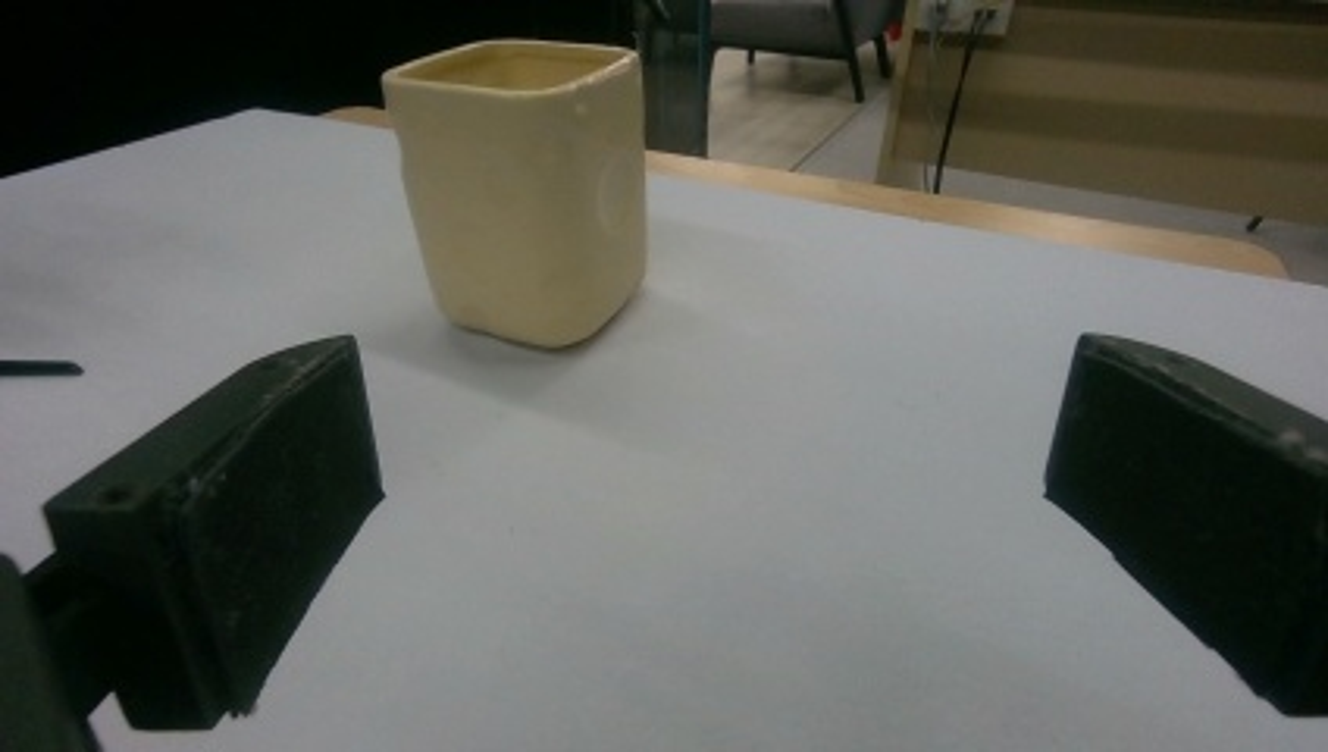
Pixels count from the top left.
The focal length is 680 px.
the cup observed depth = 0.252 m.
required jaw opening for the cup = 0.098 m.
